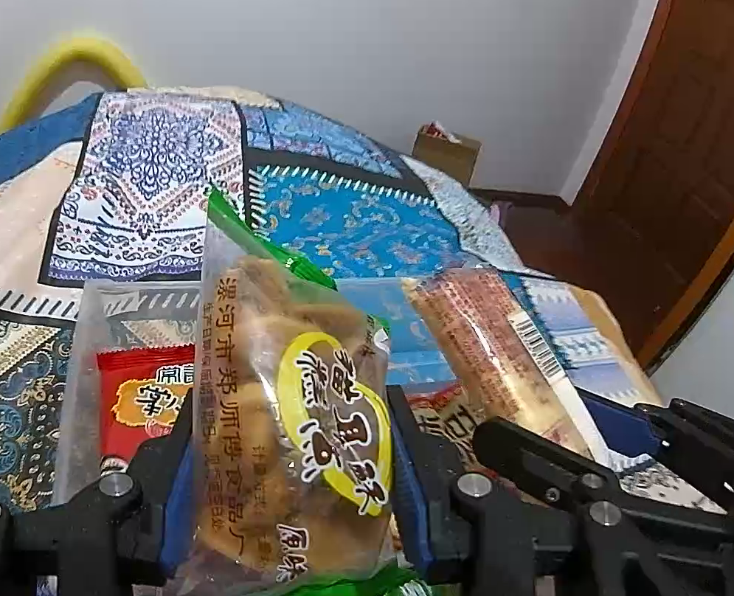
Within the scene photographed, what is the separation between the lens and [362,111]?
1402 millimetres

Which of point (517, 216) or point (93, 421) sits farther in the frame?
point (517, 216)

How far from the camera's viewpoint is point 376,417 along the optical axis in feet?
0.332

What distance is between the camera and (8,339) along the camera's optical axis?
238mm

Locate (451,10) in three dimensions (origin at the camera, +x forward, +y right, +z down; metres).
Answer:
(1.246, 0.310, -0.920)

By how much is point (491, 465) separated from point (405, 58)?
143.8 cm

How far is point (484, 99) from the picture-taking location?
155.8cm

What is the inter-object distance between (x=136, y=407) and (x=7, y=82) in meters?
1.232

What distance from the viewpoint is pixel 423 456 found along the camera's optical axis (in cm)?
9.2

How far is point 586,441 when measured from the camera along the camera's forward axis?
5.80 inches

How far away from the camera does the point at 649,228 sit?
1.711 m

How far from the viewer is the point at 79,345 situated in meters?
0.182

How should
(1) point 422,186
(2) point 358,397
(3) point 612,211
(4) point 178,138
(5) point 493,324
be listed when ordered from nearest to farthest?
(2) point 358,397
(5) point 493,324
(4) point 178,138
(1) point 422,186
(3) point 612,211

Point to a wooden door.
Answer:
[725, 102]

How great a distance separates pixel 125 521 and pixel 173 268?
0.910 ft

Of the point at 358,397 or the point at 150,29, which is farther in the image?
the point at 150,29

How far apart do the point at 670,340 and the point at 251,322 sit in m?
1.358

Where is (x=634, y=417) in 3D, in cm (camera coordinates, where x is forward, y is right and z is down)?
(15.3, 10.7, 4.7)
